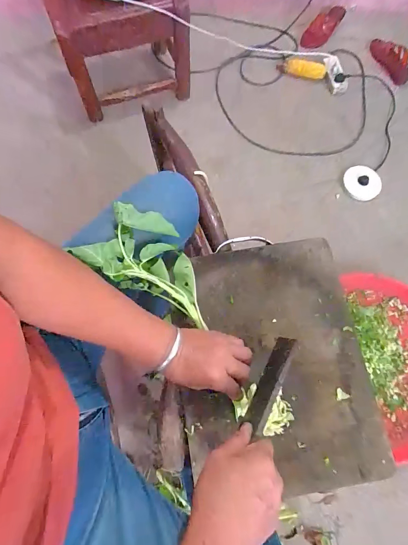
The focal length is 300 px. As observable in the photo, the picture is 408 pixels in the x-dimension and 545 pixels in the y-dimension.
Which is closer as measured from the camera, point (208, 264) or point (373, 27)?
point (208, 264)

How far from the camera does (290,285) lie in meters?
0.488

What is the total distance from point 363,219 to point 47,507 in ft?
3.644

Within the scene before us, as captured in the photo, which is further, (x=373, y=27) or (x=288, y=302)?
(x=373, y=27)

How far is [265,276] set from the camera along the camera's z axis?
492mm

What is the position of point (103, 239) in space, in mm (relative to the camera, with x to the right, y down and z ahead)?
(-149, -49, 443)

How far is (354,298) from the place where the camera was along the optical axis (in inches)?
34.15

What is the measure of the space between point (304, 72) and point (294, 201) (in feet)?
1.706

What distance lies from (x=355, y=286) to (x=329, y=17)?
1138mm

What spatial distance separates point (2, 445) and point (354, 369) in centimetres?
43.3

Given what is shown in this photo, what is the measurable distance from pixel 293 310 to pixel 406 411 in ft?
1.912

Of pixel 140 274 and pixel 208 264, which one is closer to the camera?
pixel 140 274

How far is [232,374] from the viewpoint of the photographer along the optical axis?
15.12 inches

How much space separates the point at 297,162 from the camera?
1012 mm

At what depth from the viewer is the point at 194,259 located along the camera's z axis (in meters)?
0.498

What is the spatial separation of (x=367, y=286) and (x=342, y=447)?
1.906 feet

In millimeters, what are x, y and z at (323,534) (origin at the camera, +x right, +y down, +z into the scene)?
(279, 610, 696)

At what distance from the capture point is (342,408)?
43.4 centimetres

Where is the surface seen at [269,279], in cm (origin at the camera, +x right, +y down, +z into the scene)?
(10.8, 1.2, 49.1)

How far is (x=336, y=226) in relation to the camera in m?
1.070

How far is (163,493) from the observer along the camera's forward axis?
0.407 m

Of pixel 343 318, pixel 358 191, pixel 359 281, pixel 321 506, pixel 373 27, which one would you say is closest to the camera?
pixel 343 318

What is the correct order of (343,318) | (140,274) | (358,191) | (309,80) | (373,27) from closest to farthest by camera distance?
(140,274) < (343,318) < (358,191) < (309,80) < (373,27)
